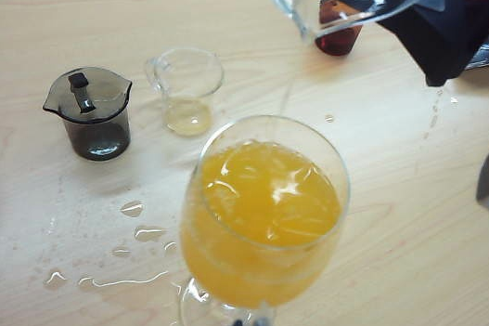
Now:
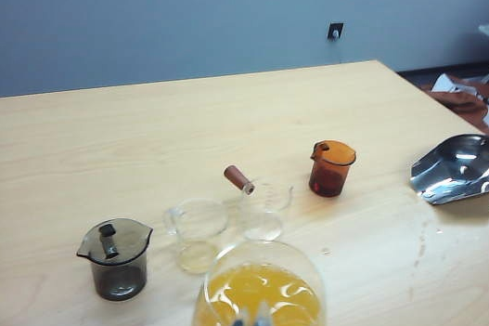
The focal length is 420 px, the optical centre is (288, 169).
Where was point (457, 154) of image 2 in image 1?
hidden
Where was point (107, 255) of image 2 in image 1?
[81, 109]
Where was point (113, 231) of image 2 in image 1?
[86, 82]
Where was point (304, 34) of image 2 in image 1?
out of view
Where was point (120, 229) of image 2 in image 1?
[93, 80]
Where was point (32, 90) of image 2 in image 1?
out of view
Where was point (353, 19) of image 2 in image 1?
out of view
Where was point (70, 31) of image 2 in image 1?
out of view
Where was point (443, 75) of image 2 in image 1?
out of view
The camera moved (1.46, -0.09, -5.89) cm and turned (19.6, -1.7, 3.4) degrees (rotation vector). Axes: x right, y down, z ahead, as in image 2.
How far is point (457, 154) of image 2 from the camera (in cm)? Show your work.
Same point in image 1: hidden, so can't triangulate
Depth: about 69.1 cm
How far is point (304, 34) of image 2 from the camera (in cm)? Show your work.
Same point in image 1: out of view, so can't triangulate
Depth: about 224.5 cm
